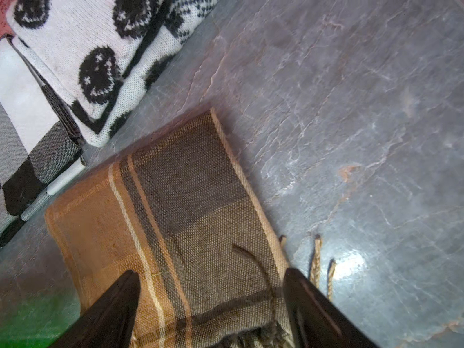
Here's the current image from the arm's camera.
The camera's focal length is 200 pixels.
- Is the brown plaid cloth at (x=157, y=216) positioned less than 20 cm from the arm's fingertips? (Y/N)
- Y
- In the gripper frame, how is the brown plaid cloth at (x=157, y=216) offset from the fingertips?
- left by 6.1 cm; down by 5.5 cm; forward by 11.5 cm
